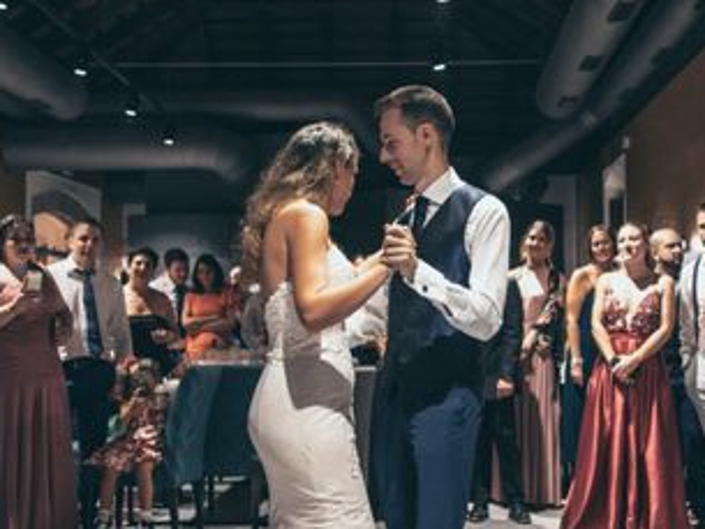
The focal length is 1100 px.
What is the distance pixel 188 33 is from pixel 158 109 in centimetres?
225

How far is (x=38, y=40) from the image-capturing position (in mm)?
13036

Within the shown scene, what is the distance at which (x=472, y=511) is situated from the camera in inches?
238

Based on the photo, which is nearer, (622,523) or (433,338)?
(433,338)

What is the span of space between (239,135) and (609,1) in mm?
6810

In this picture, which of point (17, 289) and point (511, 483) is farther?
point (511, 483)

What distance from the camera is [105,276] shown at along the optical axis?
18.9ft

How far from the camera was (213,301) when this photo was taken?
7.67m

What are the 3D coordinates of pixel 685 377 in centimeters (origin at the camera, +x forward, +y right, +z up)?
(568, 175, -59)

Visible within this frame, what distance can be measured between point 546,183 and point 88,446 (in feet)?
35.8

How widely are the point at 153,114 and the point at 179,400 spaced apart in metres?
7.80

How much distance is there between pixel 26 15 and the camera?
12.4 metres

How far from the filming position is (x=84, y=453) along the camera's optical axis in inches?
221

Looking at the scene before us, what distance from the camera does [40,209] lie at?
13971 millimetres

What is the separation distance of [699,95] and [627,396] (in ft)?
13.9

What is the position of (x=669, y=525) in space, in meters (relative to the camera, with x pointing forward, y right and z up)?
(5.16, 1.52, -1.25)

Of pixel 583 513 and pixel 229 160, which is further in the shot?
pixel 229 160

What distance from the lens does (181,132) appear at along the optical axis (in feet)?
41.0

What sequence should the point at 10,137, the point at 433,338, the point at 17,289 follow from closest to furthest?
the point at 433,338
the point at 17,289
the point at 10,137

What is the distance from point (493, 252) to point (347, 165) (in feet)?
1.42

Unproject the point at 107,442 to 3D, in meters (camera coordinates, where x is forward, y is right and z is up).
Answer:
(5.63, -1.23, -0.90)

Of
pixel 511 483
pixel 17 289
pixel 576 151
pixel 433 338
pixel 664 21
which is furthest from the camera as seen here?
pixel 576 151

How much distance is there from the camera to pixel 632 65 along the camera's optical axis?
9215mm
